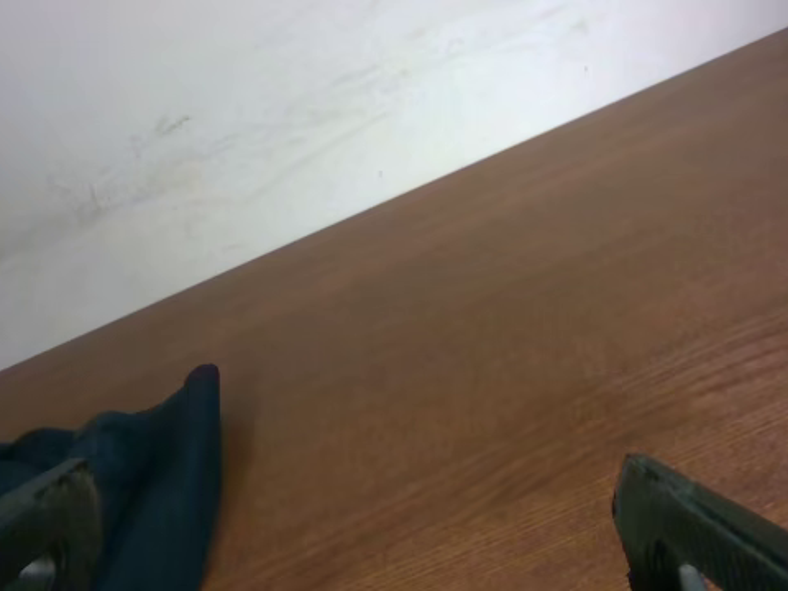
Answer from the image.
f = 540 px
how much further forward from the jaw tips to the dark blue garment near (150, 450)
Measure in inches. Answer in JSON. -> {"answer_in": 7.6}
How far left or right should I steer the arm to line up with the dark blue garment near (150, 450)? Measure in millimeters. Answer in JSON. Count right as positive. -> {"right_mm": -136}
